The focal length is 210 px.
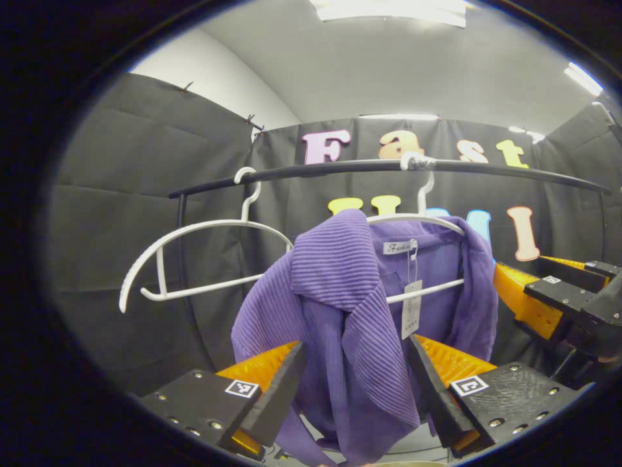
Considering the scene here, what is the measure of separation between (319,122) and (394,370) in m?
1.381

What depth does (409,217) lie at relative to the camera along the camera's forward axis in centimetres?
21.2

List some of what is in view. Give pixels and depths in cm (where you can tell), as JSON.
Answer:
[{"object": "black clothes rail", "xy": [383, 167], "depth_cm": 24.9}, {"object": "bare hanger", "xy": [194, 259]}, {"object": "purple ribbed garment", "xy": [350, 324], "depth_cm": 13.4}]

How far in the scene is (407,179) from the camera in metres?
0.866

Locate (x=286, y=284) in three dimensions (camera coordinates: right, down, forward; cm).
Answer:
(-2.0, 4.3, 15.3)

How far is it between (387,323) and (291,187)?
1.031m

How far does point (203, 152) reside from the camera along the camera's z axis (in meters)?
0.957

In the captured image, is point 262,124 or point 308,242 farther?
point 262,124

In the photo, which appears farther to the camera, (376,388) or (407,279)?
(407,279)

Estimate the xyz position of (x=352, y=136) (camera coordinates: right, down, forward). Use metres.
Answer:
(0.211, -0.631, 1.050)

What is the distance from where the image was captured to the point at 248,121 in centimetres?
128.1

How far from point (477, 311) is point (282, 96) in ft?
9.547

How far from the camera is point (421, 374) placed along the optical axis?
8.3 centimetres

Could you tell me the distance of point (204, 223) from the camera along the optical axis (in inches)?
9.45

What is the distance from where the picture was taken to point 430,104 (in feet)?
5.683

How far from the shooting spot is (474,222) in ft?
2.224

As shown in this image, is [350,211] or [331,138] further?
[331,138]

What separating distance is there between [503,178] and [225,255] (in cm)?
146.6
